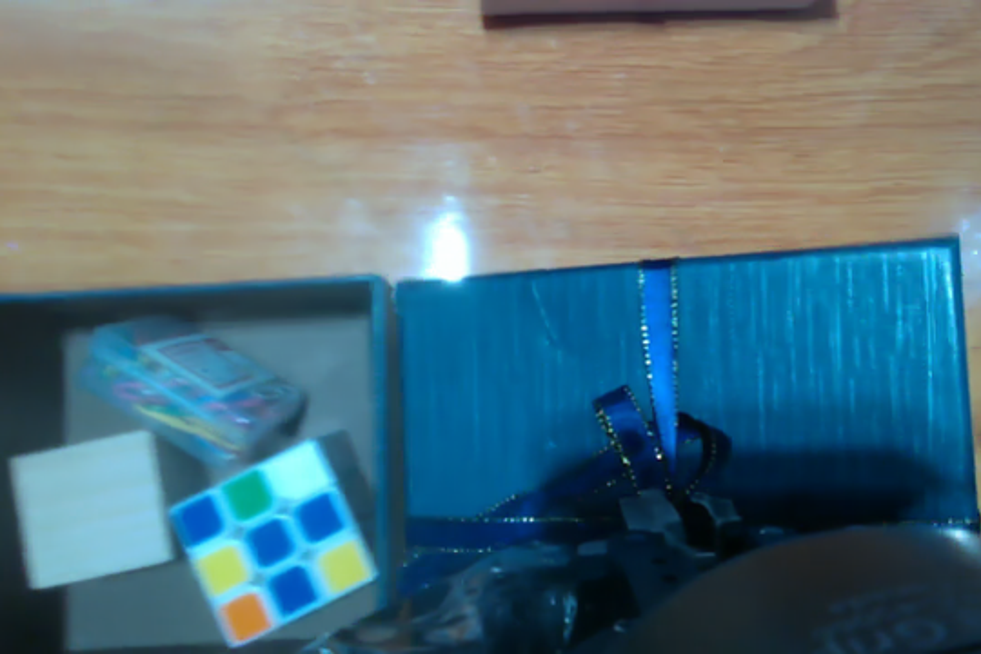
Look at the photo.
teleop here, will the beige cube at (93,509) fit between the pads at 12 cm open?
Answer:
Yep.
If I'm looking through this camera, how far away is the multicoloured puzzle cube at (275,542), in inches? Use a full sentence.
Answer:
The depth of the multicoloured puzzle cube at (275,542) is 11.5 in.
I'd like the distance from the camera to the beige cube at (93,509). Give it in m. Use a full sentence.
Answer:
The range from the camera to the beige cube at (93,509) is 0.296 m.
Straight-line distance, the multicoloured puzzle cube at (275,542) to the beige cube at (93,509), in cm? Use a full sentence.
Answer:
The distance from the multicoloured puzzle cube at (275,542) to the beige cube at (93,509) is 6.7 cm.
